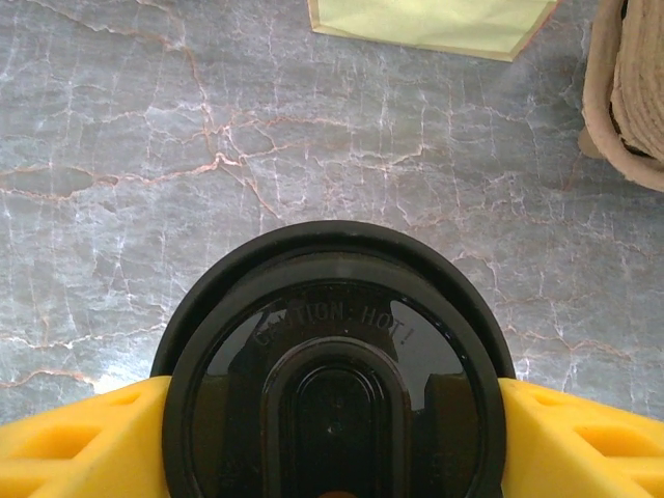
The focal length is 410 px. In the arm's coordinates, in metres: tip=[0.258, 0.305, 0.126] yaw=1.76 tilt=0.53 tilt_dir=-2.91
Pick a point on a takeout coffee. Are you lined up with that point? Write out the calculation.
Takeout coffee: pixel (332, 354)
Going straight down, the gripper lands at: (337, 398)
Error right in the image ≈ -0.001 m
Error up in the image ≈ 0.012 m
Image right, in the arm's axes = (cos(yaw), sin(yaw)) = (cos(1.76), sin(1.76)) = (-0.188, 0.982)
Image up, in the arm's axes = (-sin(yaw), cos(yaw)) = (-0.982, -0.188)
Move = error right * image right + error up * image up = -0.001 * (-0.188, 0.982) + 0.012 * (-0.982, -0.188) = (-0.012, -0.003) m
Target = tip + move = (0.258, 0.305) + (-0.012, -0.003) = (0.246, 0.302) m
Length of the move = sqrt((-0.012)^2 + (-0.003)^2) = 0.012 m
Lined up (within 0.02 m)? 0.012 < 0.02, so yes
